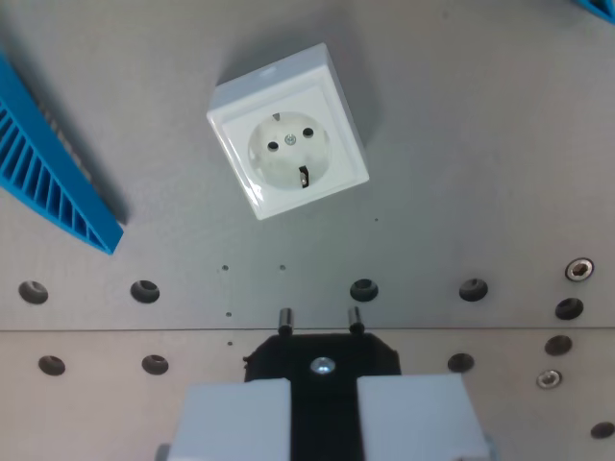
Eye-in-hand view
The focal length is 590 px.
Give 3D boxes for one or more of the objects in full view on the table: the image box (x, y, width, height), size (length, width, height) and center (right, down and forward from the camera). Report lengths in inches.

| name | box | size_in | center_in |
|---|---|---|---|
| white power socket | [208, 44, 161, 175] | [2.4, 2.4, 2.0] | [-0.3, -2.0, 11.8] |

